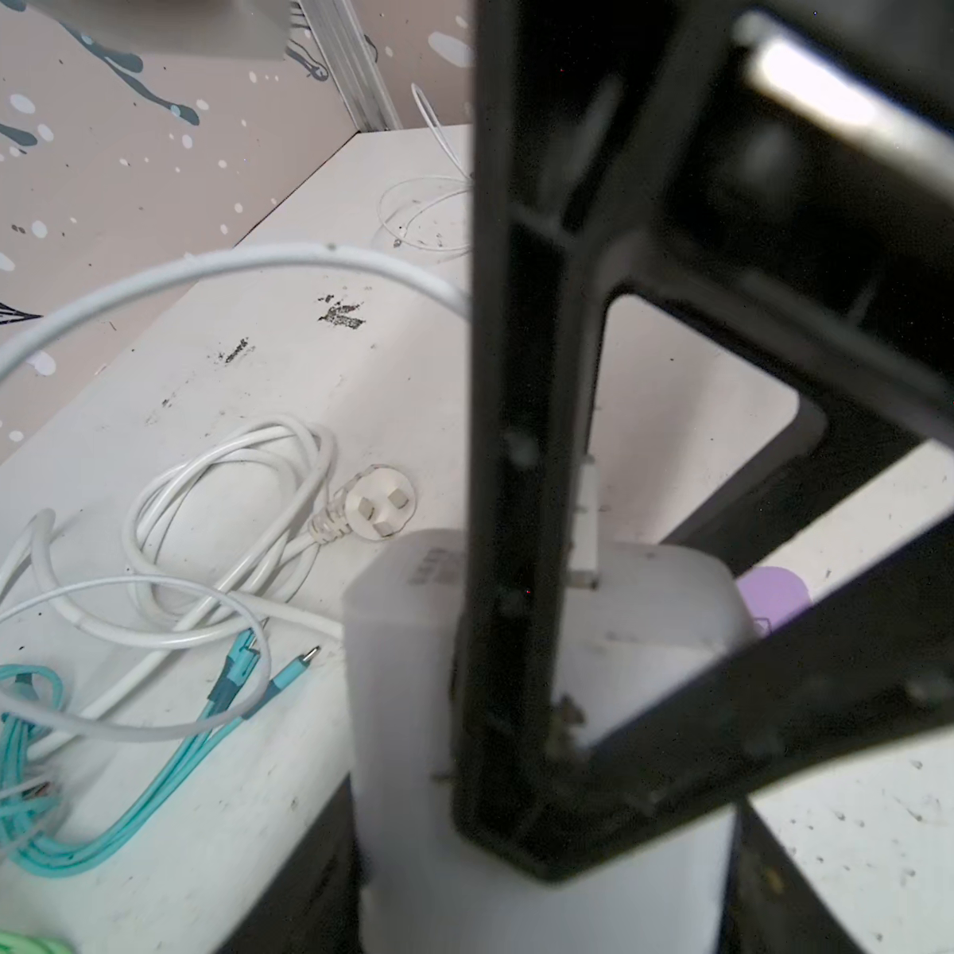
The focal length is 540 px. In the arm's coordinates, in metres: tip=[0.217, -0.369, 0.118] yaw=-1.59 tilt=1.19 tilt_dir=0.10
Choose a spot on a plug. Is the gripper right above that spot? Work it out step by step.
Plug: at (380, 498)
Where the gripper would land: (529, 776)
Gap right in the image ≈ -0.100 m
Gap up in the image ≈ 0.139 m
Image right, in the arm's axes = (cos(yaw), sin(yaw)) = (cos(-1.59), sin(-1.59)) = (-0.019, -1.000)
Image up, in the arm's axes = (-sin(yaw), cos(yaw)) = (1.000, -0.019)
Move = gap right × image right + gap up × image up = -0.100 × (-0.019, -1.000) + 0.139 × (1.000, -0.019) = (0.141, 0.097) m
Goal = tip + move = (0.217, -0.369) + (0.141, 0.097) = (0.358, -0.272) m
Distance to move = √(0.141² + 0.097²) = 0.171 m
Lined up (within 0.02 m)? 0.171 ≥ 0.02, so no
